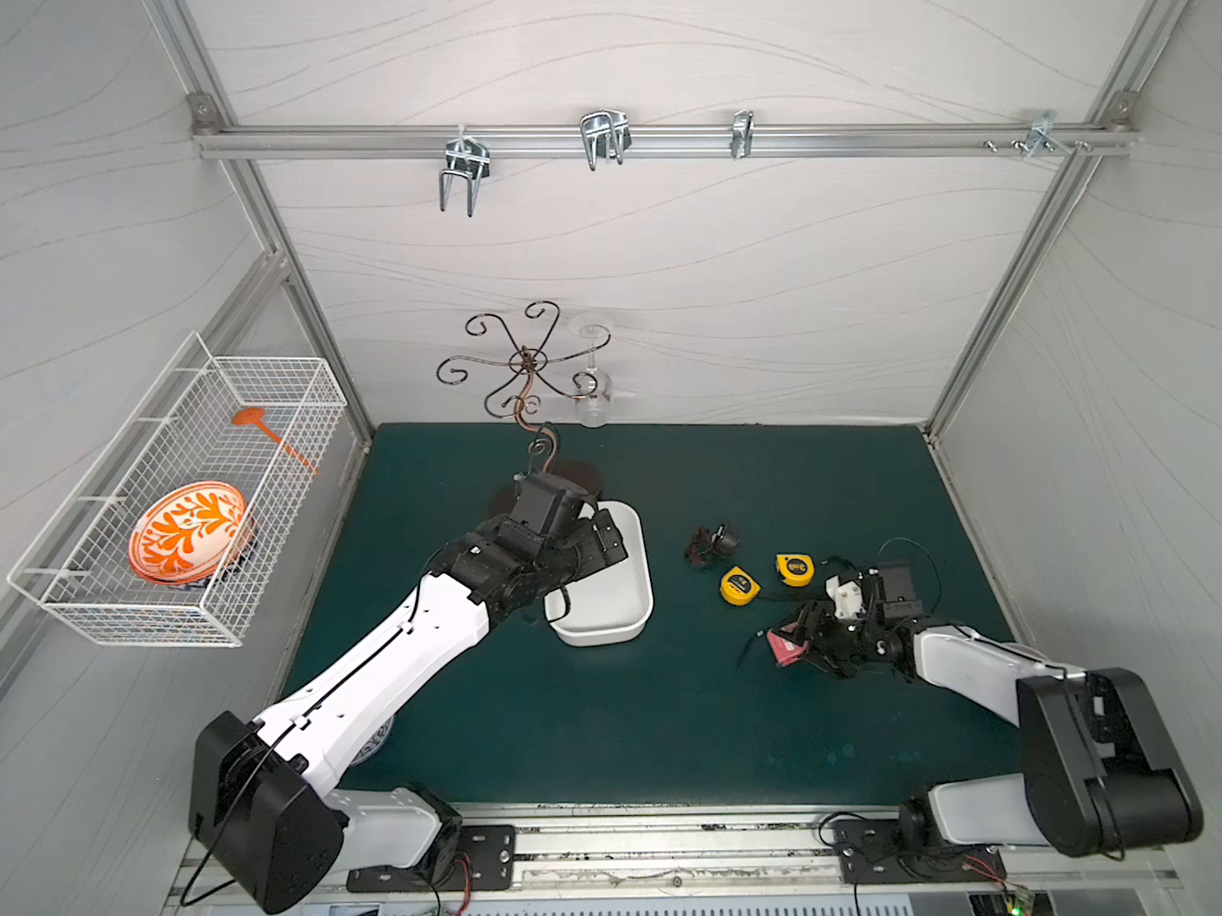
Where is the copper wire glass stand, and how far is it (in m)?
(531, 365), 0.883 m
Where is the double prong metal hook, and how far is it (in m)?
(467, 155), 0.795 m
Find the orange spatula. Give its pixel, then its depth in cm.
(252, 416), 80.0 cm
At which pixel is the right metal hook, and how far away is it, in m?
(1044, 120), 0.780 m
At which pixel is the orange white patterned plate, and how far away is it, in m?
(179, 528), 0.645 m
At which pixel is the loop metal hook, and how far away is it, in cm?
(611, 130), 77.3 cm
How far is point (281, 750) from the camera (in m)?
0.410
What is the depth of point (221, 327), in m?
0.803
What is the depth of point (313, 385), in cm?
73.5
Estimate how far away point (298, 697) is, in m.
0.438
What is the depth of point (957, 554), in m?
1.075
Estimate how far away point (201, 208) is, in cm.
79.9
